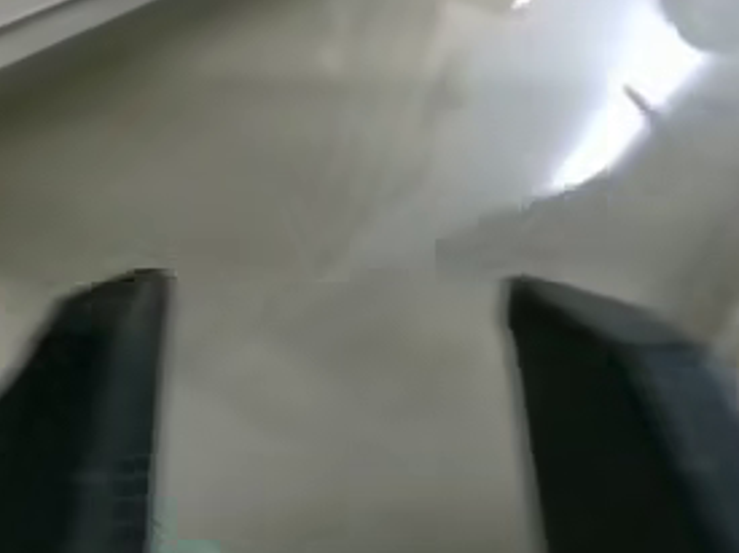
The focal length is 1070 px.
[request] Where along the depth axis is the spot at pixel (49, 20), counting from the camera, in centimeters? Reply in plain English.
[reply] From the viewpoint of this photo, the spot at pixel (49, 20) is 17.8 centimeters away.
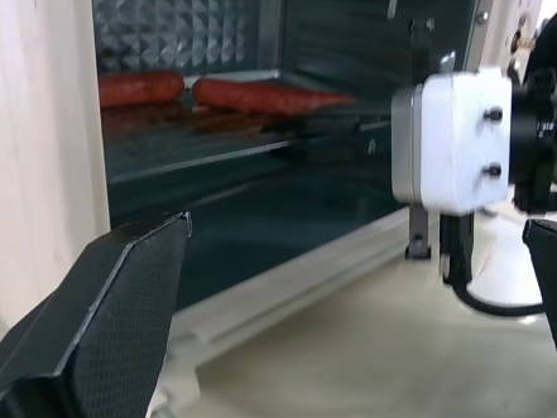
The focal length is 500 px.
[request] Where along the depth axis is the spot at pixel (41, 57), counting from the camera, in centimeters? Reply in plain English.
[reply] From the viewpoint of this photo, the spot at pixel (41, 57) is 13.2 centimeters away.
